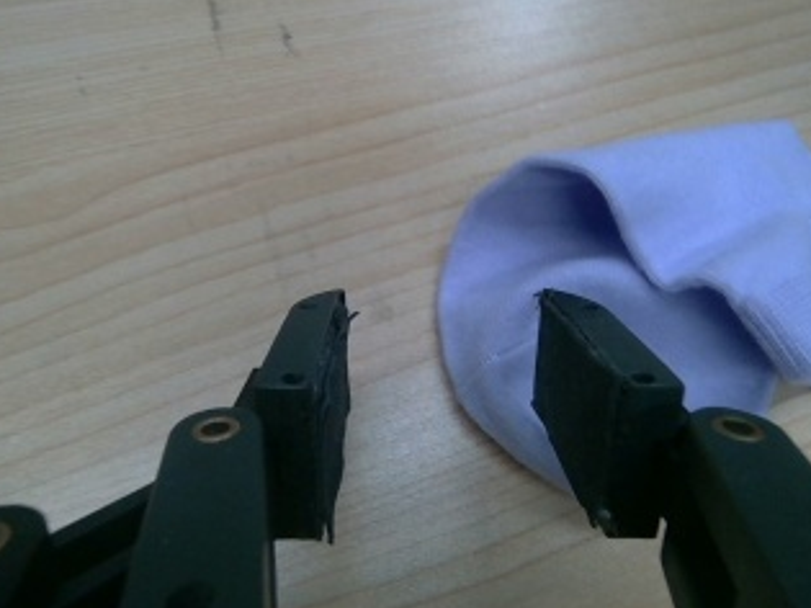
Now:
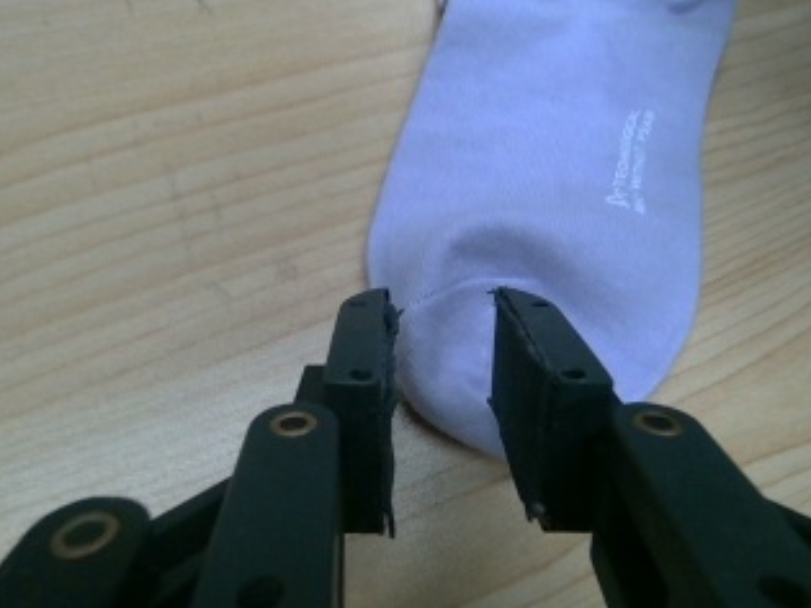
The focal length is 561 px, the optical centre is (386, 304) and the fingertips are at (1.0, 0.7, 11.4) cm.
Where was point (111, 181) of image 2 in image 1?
[207, 221]
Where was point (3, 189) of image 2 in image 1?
[105, 228]
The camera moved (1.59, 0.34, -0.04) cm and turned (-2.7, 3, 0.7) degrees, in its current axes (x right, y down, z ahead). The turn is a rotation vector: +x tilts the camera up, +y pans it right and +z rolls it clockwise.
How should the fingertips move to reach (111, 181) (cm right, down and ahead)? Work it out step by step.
Match in image 1: (207, 221)
Lens distortion: small
Corrected for the turn = (207, 221) rotated by (2.7, -3, -0.7) degrees = (171, 194)
Parallax in x = 171 - 111 = 60 px
Pixels from centre = 171 - 386 = -215 px
Depth = (focal length × move right - pixels from centre × move ahead) / parallax = (561 × 1.59 - (-215) × (-0.04)) / 60 = (891.99 - 8.6) / 60 = 883.39 / 60 = 14.7 cm
Right of the camera = (x - centre x) × depth / focal length = (111 - 386) × 14.7 / 561 = -7.2 cm
Down from the camera = (y - centre y) × depth / focal length = (181 - 304) × 14.7 / 561 = -3.2 cm
Offset = (right, down, depth) - fingertips = (-7.2, -3.2, 14.7) - (1.0, 0.7, 11.4) = (-8.2, -3.9, 3.3) cm
Between the fingers? no
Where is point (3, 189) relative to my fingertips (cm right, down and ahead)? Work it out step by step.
Match in image 1: (105, 228)
Lens distortion: small
Corrected for the turn = (105, 228) rotated by (2.7, -3, -0.7) degrees = (64, 202)
Parallax in x = 64 - 3 = 61 px
Pixels from centre = 64 - 386 = -322 px
Depth = (focal length × move right - pixels from centre × move ahead) / parallax = (561 × 1.59 - (-322) × (-0.04)) / 61 = (891.99 - 12.88) / 61 = 879.11 / 61 = 14.4 cm
Right of the camera = (x - centre x) × depth / focal length = (3 - 386) × 14.4 / 561 = -9.8 cm
Down from the camera = (y - centre y) × depth / focal length = (189 - 304) × 14.4 / 561 = -3.0 cm
Offset = (right, down, depth) - fingertips = (-9.8, -3.0, 14.4) - (1.0, 0.7, 11.4) = (-10.8, -3.7, 3.0) cm
Between the fingers? no
